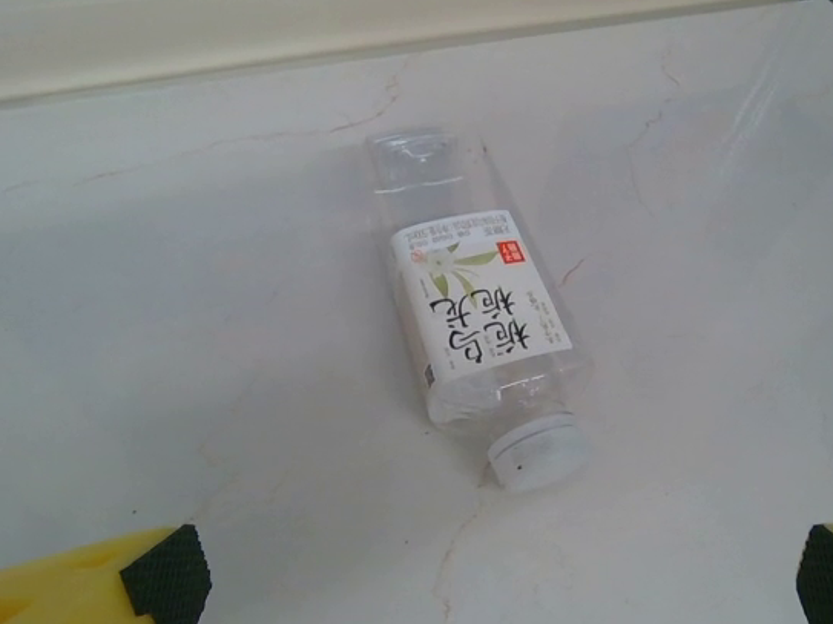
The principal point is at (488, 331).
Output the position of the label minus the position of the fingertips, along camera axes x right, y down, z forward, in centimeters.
(-0.6, -4.9, 16.7)

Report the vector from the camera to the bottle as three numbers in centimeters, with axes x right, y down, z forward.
(0.4, 1.1, 24.6)

